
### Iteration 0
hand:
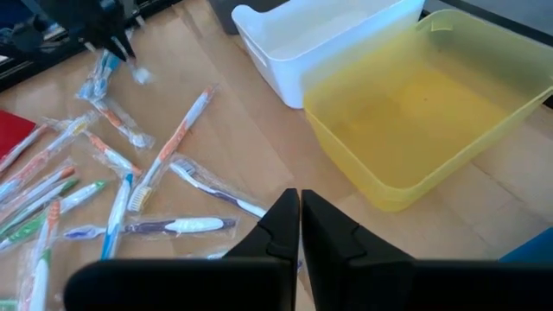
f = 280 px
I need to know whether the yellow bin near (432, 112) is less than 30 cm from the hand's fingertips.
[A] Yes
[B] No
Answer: A

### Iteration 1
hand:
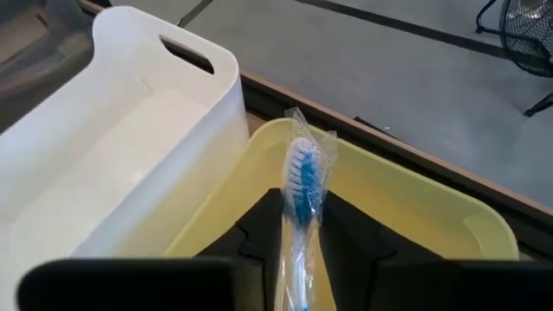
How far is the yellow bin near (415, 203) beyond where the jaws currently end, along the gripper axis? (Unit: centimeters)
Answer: 4 cm.
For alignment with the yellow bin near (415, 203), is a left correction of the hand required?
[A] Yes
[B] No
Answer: B

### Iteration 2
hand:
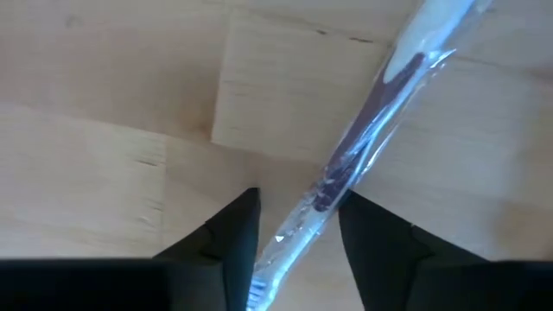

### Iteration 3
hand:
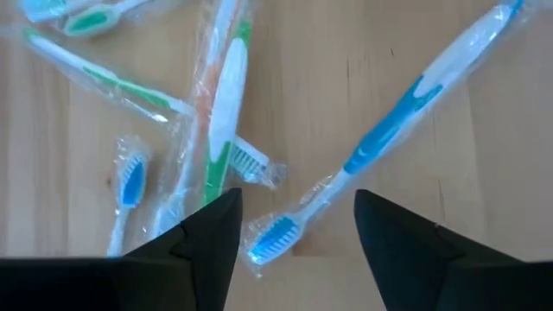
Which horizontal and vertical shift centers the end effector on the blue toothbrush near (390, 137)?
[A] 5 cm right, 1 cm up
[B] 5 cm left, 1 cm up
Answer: A

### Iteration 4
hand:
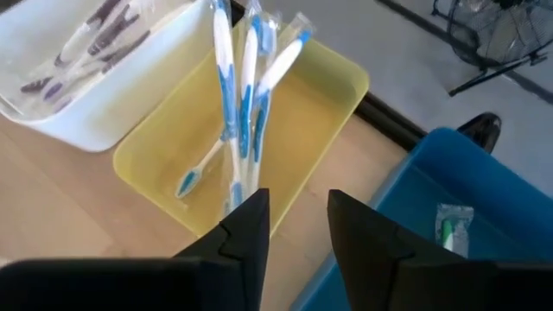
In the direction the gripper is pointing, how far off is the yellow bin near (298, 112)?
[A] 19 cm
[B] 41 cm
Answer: A
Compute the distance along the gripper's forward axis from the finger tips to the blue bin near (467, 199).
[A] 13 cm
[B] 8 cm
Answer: A

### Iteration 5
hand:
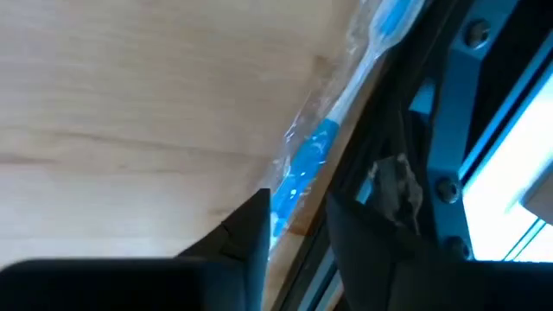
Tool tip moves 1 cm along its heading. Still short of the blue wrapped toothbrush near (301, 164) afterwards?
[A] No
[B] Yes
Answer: B
